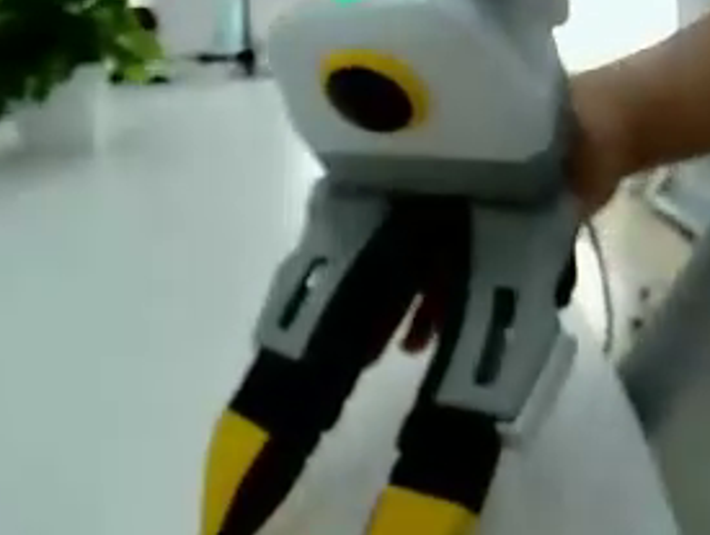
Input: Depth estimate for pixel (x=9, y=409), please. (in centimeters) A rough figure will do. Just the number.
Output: 20
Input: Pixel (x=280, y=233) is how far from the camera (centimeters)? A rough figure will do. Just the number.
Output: 42
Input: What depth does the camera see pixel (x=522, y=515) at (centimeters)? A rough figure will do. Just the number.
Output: 18
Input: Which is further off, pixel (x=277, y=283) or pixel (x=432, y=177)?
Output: pixel (x=277, y=283)
